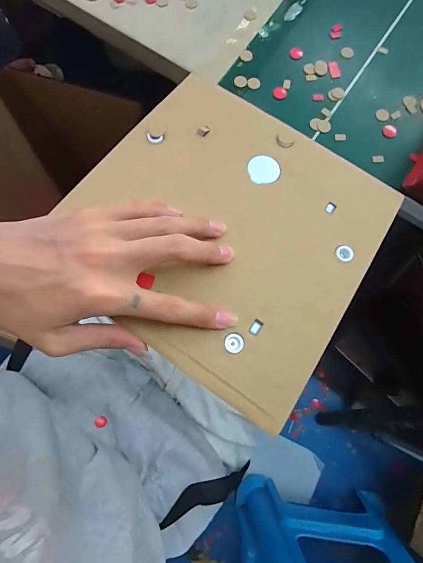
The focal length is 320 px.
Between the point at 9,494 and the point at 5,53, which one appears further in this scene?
the point at 5,53

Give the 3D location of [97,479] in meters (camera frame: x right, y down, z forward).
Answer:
(-0.112, 0.194, 0.319)

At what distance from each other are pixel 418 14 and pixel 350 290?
35.3cm

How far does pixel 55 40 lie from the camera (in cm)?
111.7

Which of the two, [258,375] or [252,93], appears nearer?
[258,375]

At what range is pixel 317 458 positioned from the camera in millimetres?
943

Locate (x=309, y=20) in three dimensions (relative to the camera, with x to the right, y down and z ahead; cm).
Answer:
(11.0, -29.3, 35.3)

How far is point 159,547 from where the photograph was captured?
12.76 inches

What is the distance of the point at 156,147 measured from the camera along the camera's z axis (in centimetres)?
26.5

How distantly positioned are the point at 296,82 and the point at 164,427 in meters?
0.42

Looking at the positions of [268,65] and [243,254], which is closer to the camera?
[243,254]

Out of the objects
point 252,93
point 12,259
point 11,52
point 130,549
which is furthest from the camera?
point 11,52

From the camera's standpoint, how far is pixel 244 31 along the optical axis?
0.35m

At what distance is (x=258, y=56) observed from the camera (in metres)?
0.34

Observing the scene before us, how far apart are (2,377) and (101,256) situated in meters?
0.29

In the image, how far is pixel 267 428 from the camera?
208 mm

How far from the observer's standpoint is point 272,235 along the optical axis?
0.815 ft

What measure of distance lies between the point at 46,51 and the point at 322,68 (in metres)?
1.27

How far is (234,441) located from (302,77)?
0.44 metres

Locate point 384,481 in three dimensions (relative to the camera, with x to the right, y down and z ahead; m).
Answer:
(0.474, 0.549, 0.909)

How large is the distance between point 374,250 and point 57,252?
22.5 cm

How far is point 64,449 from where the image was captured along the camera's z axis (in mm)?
344

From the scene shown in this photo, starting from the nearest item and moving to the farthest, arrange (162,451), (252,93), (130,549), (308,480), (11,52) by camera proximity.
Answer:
(130,549), (252,93), (162,451), (308,480), (11,52)
